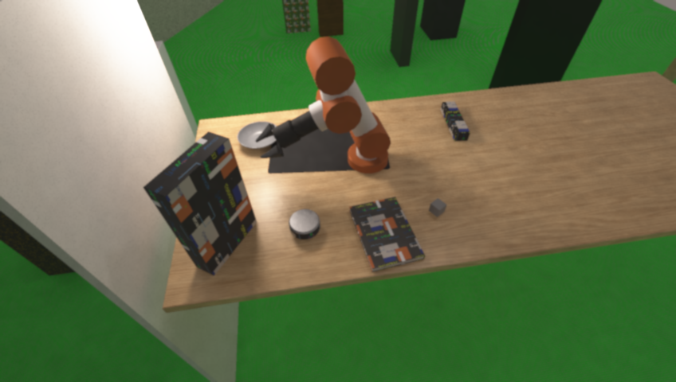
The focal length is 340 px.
> Of the can at pixel (304, 224) and the box at pixel (205, 201), which one is farther from the camera?
The can.
> For the log: distance between the box at pixel (205, 201) and the spot at (247, 144), in centimetres?
48.5cm.
> What's the depth to the spot at (111, 305), in centimetres?
173.1cm.
> How far does the spot at (296, 128) sit from the block at pixel (438, 207), in centimetres?
44.7cm.
> If I drew a straight line from the can at pixel (304, 224) to the spot at (605, 358), how long would it be, in centimetres?
156.8cm.
> Please tell me the depth of the block at pixel (438, 207) as seen from the camera. In centimetres, please.
94.5cm.
> Which has the larger distance to the camera, the spot at (296, 128) or the spot at (198, 217)?
The spot at (296, 128).
